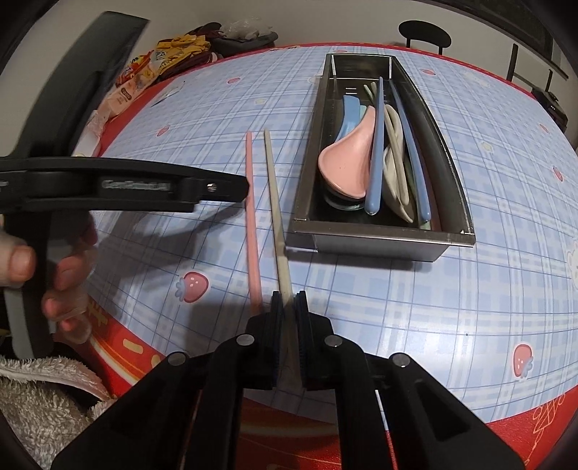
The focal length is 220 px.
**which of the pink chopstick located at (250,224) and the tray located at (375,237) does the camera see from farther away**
the pink chopstick

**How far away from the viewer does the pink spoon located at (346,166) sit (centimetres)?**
12.8cm

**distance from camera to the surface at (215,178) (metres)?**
0.118m

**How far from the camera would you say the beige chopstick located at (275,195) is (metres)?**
0.171m

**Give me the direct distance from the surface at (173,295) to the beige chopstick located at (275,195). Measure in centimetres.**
11.2cm

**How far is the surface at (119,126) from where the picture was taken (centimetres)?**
42.6cm

